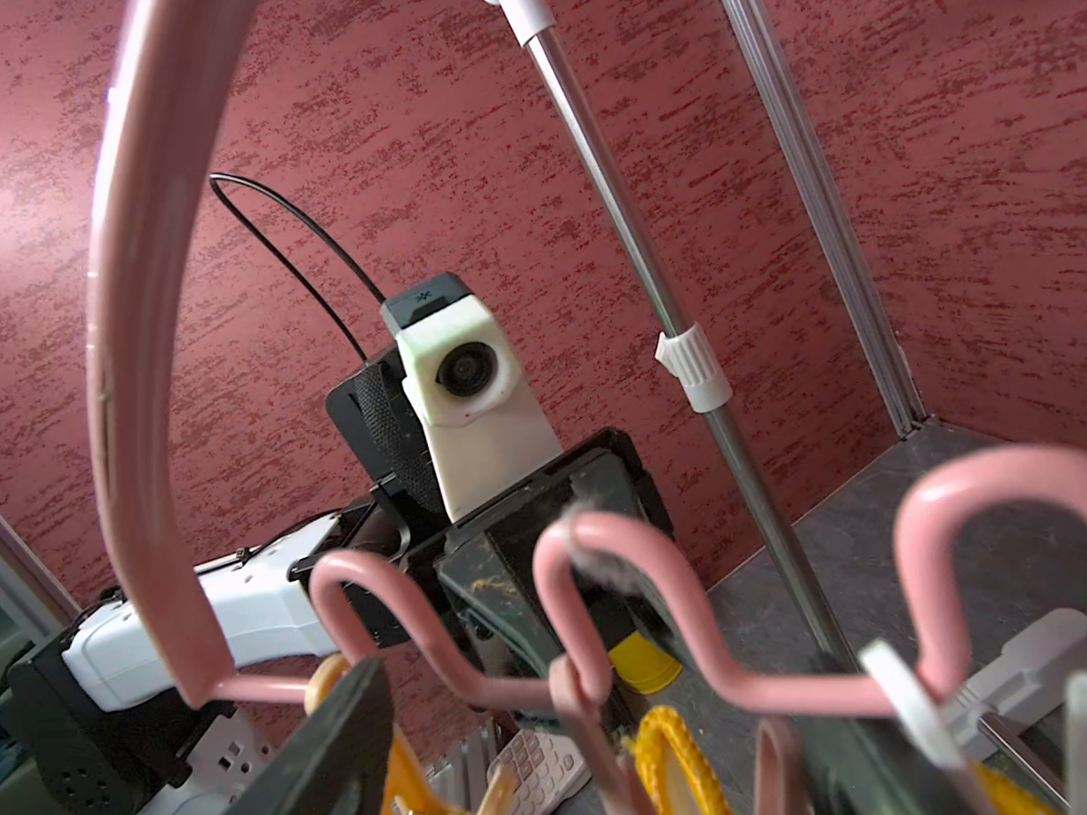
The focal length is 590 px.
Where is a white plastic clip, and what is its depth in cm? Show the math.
Location: (686, 355)
Endpoints: (676, 337), (712, 410)
Span in pixels = sqrt((712 - 676)**2 + (410 - 337)**2) = 81 px
Physical span ~ 5.0 cm
Depth = focal length * physical span / span in pixels = 590 * 5.0 / 81 = 36.4 cm
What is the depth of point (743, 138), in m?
0.80
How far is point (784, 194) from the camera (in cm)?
82.5
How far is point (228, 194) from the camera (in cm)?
64.6
